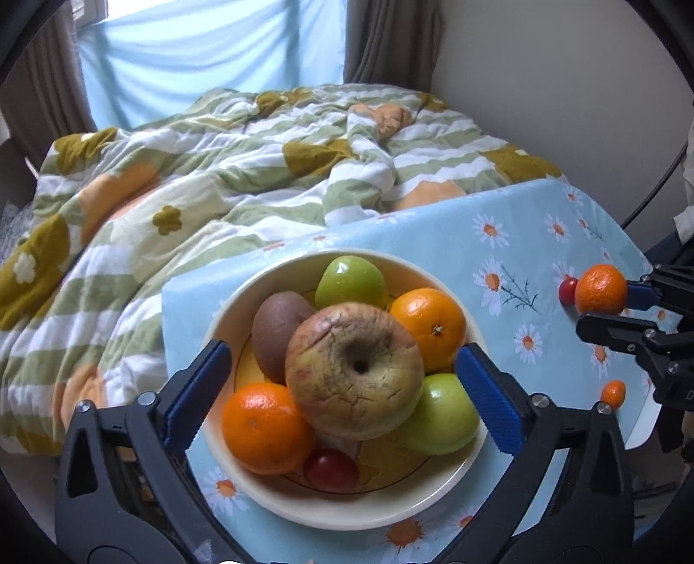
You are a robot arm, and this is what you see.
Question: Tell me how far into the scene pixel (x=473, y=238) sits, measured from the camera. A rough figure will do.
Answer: 0.27 metres

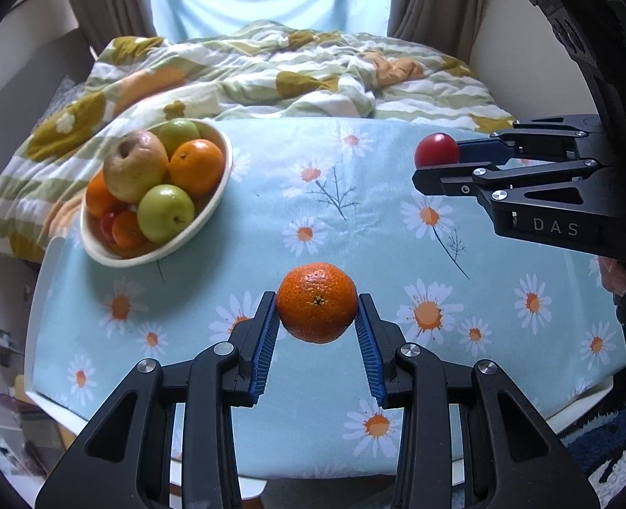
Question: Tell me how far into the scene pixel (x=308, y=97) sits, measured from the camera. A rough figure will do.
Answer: 0.51 metres

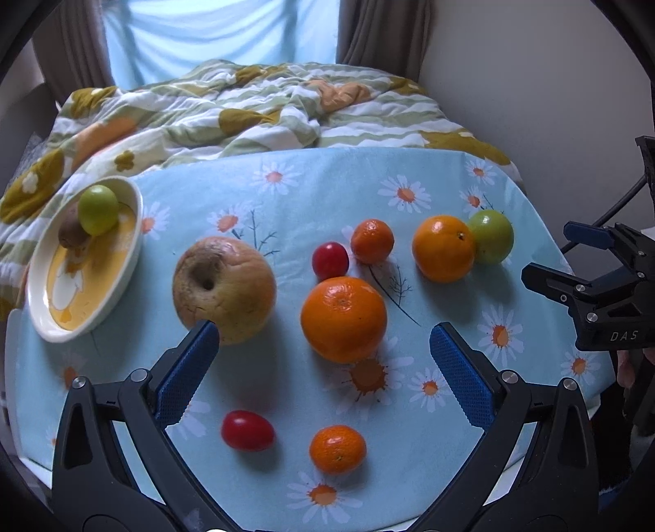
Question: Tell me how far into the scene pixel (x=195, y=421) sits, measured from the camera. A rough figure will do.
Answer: 0.13 metres

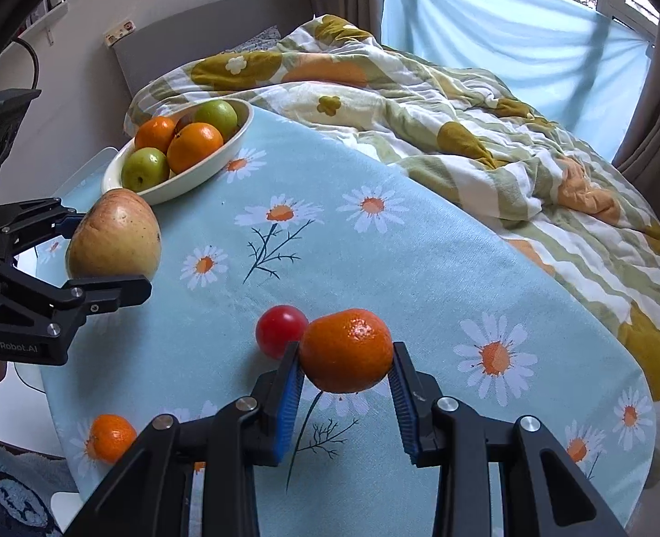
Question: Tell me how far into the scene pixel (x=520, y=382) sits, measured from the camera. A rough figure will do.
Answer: 0.14 metres

